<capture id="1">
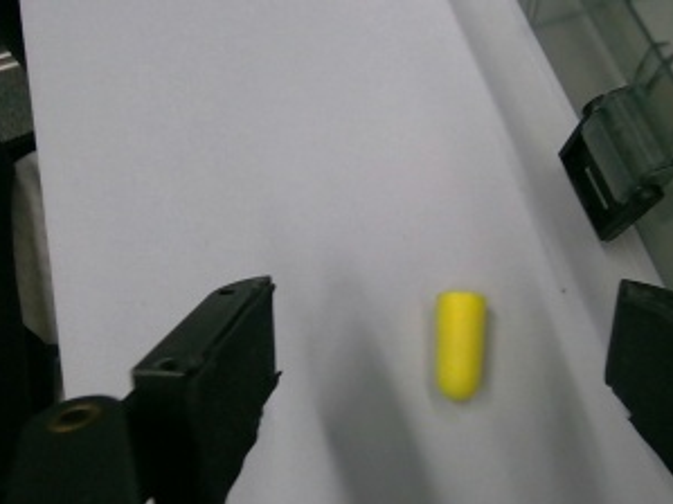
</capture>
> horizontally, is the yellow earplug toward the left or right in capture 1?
right
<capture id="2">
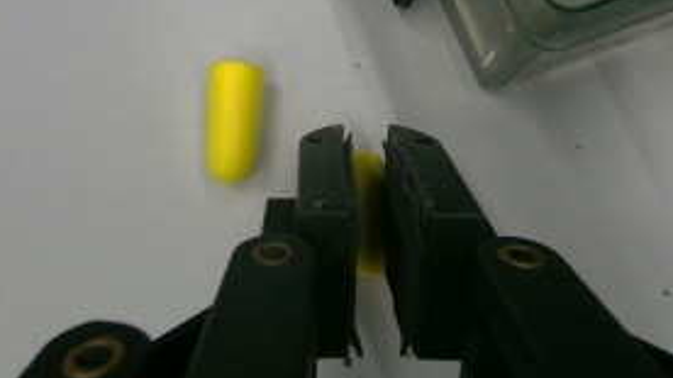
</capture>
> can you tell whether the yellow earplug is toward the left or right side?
left
